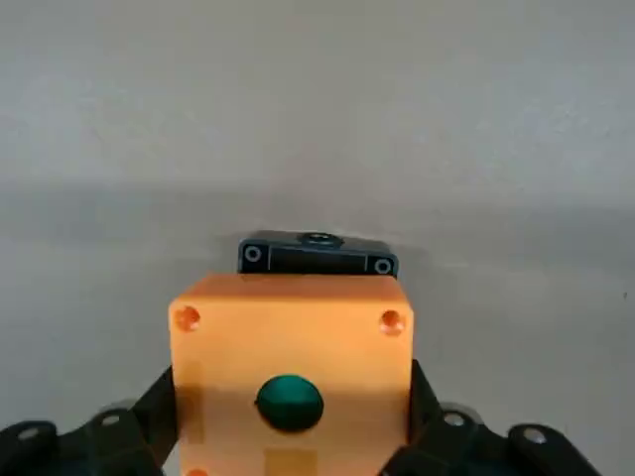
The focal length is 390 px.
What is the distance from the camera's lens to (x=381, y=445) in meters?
0.122

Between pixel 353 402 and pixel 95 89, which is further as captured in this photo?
pixel 95 89

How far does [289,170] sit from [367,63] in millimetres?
62

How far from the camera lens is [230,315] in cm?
11.8

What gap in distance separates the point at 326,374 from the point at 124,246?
0.449 ft

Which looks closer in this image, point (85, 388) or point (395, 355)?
point (395, 355)

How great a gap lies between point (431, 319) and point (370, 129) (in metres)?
0.102

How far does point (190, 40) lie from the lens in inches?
7.12

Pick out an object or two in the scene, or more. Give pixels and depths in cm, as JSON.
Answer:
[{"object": "green button", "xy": [288, 403], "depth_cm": 12.1}, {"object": "orange box", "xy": [290, 347], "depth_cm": 11.9}]

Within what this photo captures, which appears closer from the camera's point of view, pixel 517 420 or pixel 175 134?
pixel 175 134

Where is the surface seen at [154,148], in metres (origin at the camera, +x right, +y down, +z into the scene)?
(-0.082, -0.047, 0.190)

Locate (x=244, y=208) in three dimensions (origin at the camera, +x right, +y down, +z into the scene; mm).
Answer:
(-38, -18, 194)

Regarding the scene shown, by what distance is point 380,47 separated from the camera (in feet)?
0.587

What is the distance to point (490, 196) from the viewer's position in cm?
18.9

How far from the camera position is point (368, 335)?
11.7 cm

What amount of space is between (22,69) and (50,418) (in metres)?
0.188

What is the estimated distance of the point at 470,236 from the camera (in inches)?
7.60

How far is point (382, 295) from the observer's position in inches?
4.98
